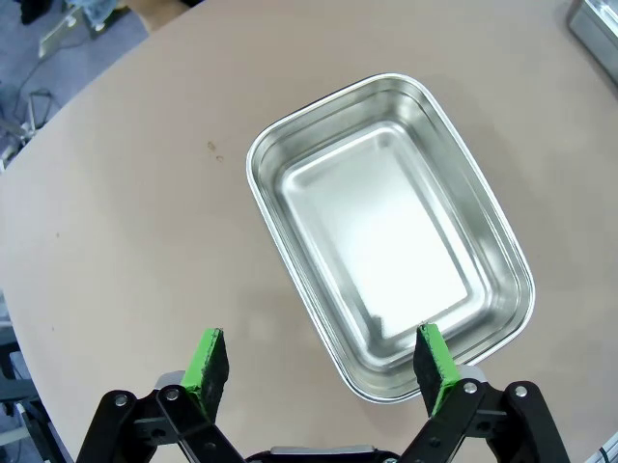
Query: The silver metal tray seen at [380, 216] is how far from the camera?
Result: about 25 centimetres
